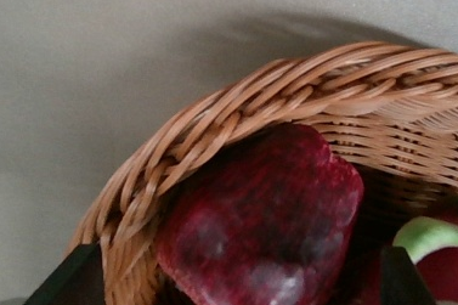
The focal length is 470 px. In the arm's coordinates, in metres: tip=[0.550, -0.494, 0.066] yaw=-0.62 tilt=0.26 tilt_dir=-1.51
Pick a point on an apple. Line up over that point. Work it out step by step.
Apple: pixel (260, 231)
Spot straight below the gripper: (241, 273)
Gap right in the picture ≈ 0.007 m
Gap up in the picture ≈ 0.017 m
Picture right, in the arm's axes = (cos(yaw), sin(yaw)) = (cos(-0.62), sin(-0.62)) = (0.814, -0.581)
Picture up, in the arm's axes = (-sin(yaw), cos(yaw)) = (0.581, 0.814)
Move = gap right · picture right + gap up · picture up = 0.007 · (0.814, -0.581) + 0.017 · (0.581, 0.814) = (0.016, 0.010) m
New position = tip + move = (0.550, -0.494) + (0.016, 0.010) = (0.566, -0.484) m
Length of the move = √(0.016² + 0.010²) = 0.019 m
Lined up before moving (within 0.02 m)? 0.019 < 0.02, so yes
